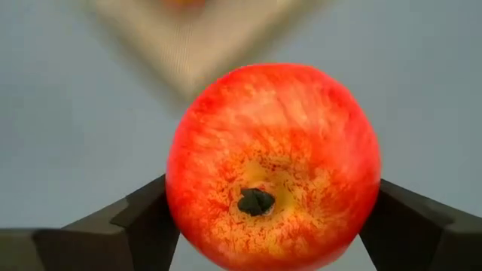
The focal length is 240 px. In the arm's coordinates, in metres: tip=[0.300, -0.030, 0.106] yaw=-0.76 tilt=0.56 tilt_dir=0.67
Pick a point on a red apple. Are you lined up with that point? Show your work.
Red apple: pixel (275, 164)
Spot straight below the gripper: (265, 180)
Gap right in the picture ≈ -0.005 m, after correcting for the viewing angle (in raw pixels, the point is right of the landing spot)
Gap up in the picture ≈ 0.002 m
Picture right, in the arm's axes = (cos(yaw), sin(yaw)) = (cos(-0.76), sin(-0.76)) = (0.725, -0.689)
Picture up, in the arm's axes = (-sin(yaw), cos(yaw)) = (0.689, 0.725)
Move = gap right × picture right + gap up × picture up = -0.005 × (0.725, -0.689) + 0.002 × (0.689, 0.725) = (-0.002, 0.005) m
Target = tip + move = (0.300, -0.030) + (-0.002, 0.005) = (0.298, -0.025) m
Distance to move = √((-0.002)² + 0.005²) = 0.005 m
Lined up (within 0.02 m)? 0.005 < 0.02, so yes
